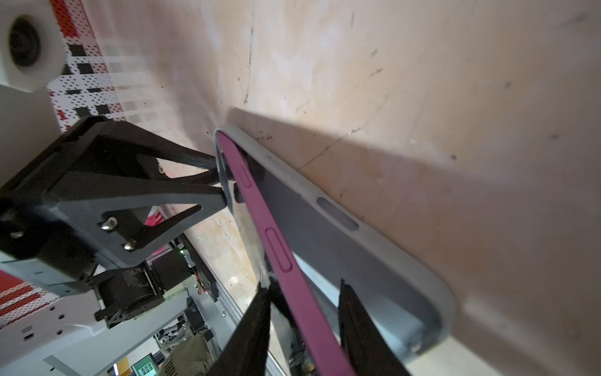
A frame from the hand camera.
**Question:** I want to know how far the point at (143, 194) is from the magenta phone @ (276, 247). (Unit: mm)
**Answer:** 92 millimetres

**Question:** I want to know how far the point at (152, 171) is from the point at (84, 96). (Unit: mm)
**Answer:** 499 millimetres

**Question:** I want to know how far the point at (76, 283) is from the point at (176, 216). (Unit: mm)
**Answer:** 62 millimetres

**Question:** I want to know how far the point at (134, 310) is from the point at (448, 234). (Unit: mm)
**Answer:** 451 millimetres

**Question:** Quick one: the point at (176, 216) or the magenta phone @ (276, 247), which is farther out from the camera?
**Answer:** The point at (176, 216)

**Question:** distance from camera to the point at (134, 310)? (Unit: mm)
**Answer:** 335 millimetres

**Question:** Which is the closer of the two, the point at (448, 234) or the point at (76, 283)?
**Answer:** The point at (448, 234)

